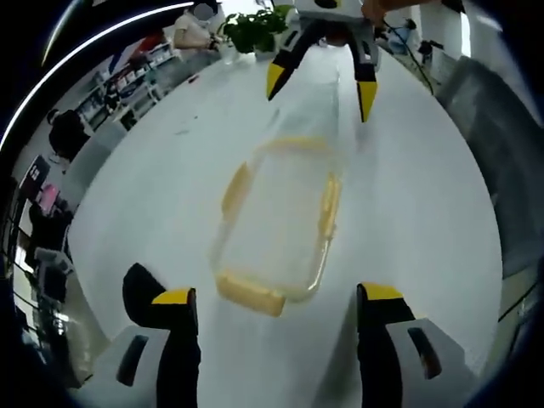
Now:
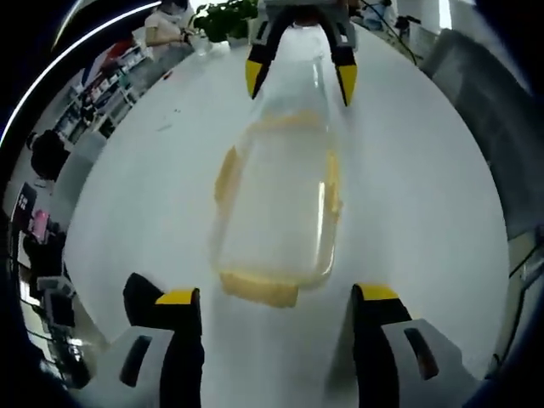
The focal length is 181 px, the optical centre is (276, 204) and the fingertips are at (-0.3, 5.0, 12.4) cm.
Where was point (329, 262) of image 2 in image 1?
[315, 280]
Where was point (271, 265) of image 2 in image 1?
[266, 275]
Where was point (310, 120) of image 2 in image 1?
[319, 144]
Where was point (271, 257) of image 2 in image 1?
[267, 268]
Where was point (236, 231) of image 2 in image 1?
[237, 240]
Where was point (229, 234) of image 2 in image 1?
[231, 242]
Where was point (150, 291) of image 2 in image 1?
[151, 285]
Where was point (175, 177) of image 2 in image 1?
[187, 181]
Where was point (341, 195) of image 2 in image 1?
[336, 219]
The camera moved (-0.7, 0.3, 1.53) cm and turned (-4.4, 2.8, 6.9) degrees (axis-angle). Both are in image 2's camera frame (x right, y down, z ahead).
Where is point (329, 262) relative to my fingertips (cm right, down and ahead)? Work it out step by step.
Match in image 1: (315, 280)
Lens distortion: too large to triangulate
Depth: about 13.4 cm
Right of the camera: about 4.2 cm
Down from the camera: about 4.6 cm
From the fingertips = (right, down, depth) - fingertips = (4.2, 4.6, 13.4) - (-0.3, 5.0, 12.4) = (4.5, -0.4, 1.0) cm
Would the fingertips close on that exact spot? maybe
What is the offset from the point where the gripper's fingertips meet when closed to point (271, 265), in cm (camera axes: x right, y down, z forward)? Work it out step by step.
Match in image 1: (266, 275)
Lens distortion: small
Corrected for the turn = (266, 275) rotated by (4.4, -2.8, -6.9) degrees = (265, 261)
Parallax in x = 265 - 271 = -6 px, too small to triangulate
Depth: about 14.4 cm
Right of the camera: about -0.4 cm
Down from the camera: about 5.1 cm
From the fingertips = (right, down, depth) - fingertips = (-0.4, 5.1, 14.4) - (-0.3, 5.0, 12.4) = (-0.1, 0.1, 2.0) cm
Would the fingertips close on that exact spot? no
